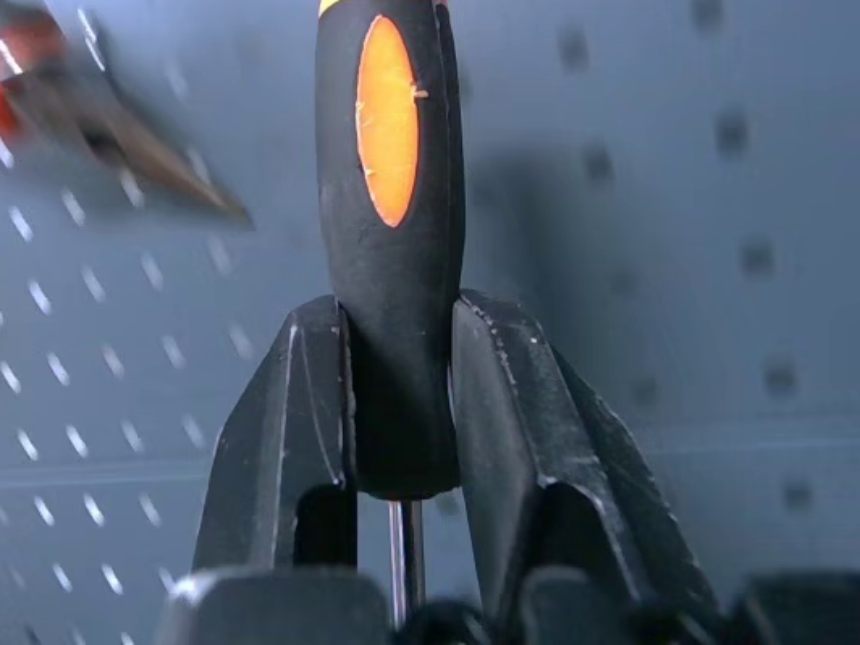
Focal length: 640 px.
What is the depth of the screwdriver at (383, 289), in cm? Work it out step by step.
Physical size: about 1.8 cm
Opposite edges: (333, 292), (457, 285)
Apparent size = sqrt((457 - 333)^2 + (292 - 285)^2) = 124 px
Depth = focal length * physical size / apparent size = 640 * 1.8 / 124 = 9.3 cm
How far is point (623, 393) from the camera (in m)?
0.17
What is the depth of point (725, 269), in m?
0.15
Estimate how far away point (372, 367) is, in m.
0.09
